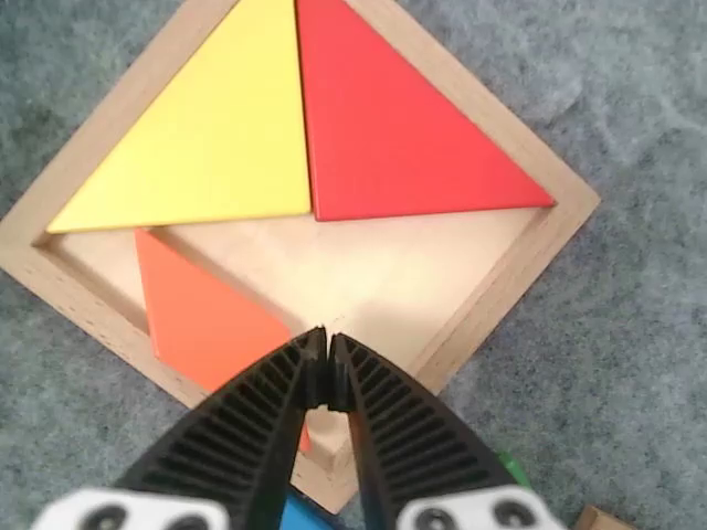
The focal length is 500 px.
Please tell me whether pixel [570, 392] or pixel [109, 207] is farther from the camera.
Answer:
pixel [570, 392]
